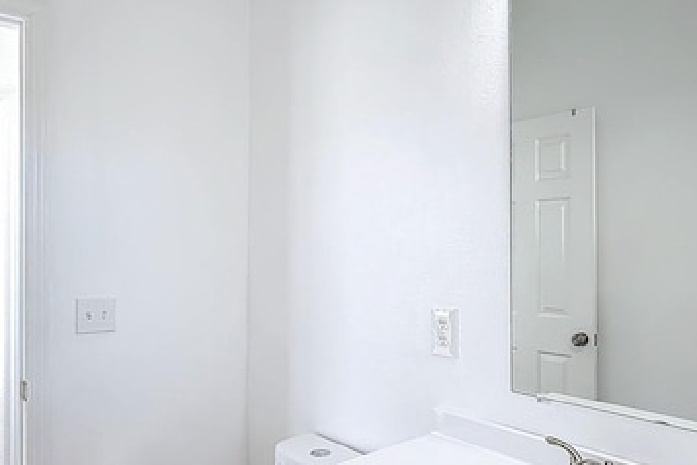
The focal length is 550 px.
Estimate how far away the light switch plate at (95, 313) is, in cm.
168.1
